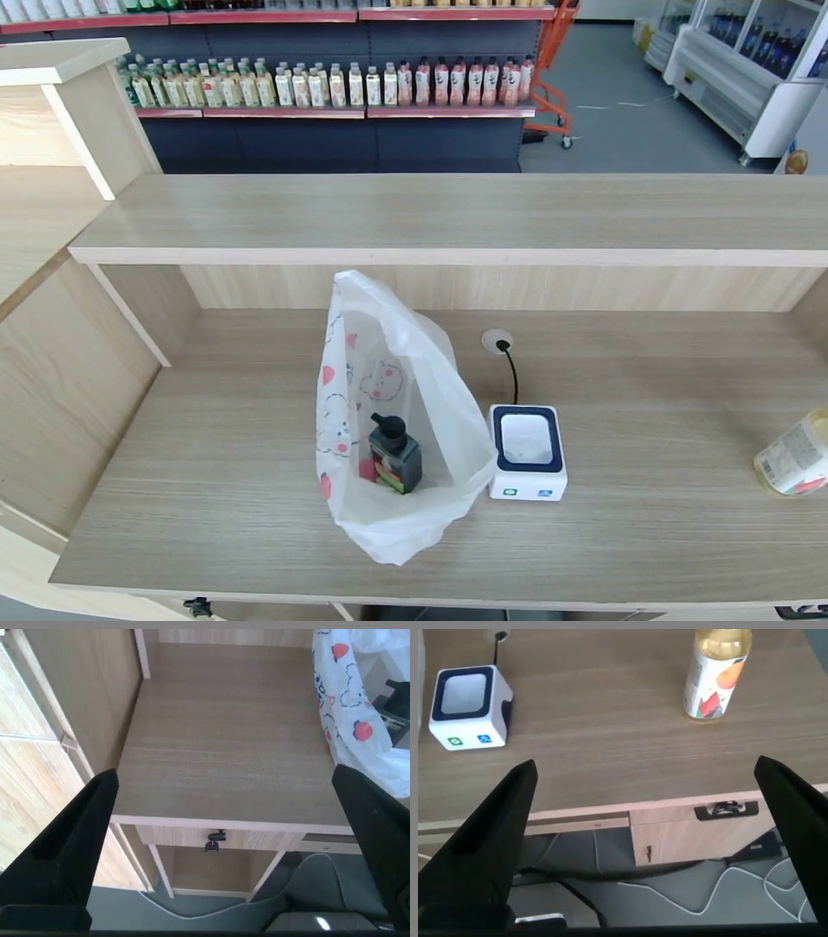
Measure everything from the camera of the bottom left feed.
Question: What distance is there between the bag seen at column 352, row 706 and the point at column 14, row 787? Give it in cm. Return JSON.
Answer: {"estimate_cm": 52}

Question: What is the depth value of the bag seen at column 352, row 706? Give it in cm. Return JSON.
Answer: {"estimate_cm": 38}

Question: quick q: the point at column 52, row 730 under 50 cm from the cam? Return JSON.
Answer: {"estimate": true}

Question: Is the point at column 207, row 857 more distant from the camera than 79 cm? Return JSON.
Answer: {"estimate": true}

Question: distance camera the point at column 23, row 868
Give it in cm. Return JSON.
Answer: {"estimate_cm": 8}

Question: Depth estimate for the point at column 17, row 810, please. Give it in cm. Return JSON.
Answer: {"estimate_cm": 52}

